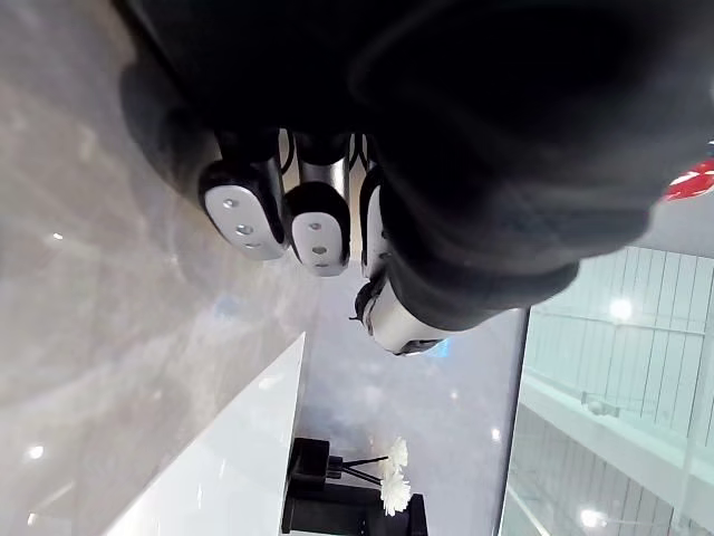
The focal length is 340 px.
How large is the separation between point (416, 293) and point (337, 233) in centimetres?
3.3

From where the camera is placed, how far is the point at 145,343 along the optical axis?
3.51 inches

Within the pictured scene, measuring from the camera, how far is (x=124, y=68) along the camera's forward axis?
6.7cm

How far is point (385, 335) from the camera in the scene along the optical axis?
4.40 inches

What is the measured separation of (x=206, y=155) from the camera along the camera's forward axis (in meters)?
0.097

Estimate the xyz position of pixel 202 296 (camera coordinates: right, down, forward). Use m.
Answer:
(-0.055, 0.006, 0.115)

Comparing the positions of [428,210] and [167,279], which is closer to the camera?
[428,210]

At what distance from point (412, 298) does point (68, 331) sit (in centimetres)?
7.3

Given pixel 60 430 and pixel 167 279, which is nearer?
pixel 60 430

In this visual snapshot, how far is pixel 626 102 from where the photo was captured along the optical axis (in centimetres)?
4.7

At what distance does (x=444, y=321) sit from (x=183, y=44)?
0.275 ft

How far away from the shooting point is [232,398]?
16.3 cm

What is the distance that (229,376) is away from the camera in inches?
5.96

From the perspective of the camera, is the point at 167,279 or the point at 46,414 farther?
the point at 167,279

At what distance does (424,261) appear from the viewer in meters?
0.074

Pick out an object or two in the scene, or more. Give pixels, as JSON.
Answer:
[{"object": "dark holder", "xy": [351, 503]}]

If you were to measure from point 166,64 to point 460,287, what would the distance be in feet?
0.275

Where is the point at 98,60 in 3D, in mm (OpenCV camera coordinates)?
(-48, -39, 60)
